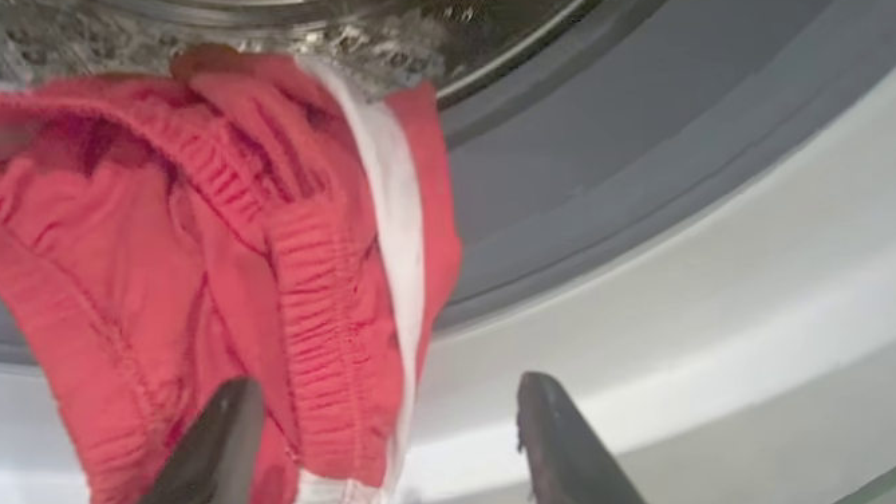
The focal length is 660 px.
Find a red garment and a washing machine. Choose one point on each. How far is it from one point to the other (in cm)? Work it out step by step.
Red garment: at (152, 201), depth ≈ 17.7 cm
Washing machine: at (855, 83), depth ≈ 14.4 cm
Difference across the image ≈ 16.9 cm
Depth difference = 17.7 - 14.4 = 3.3 cm
Distance = sqrt(difference across the image^2 + depth difference^2) = sqrt(16.9^2 + 3.3^2) = 17.2 cm
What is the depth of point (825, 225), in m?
0.182
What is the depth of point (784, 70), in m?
0.139
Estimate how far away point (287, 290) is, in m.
0.164
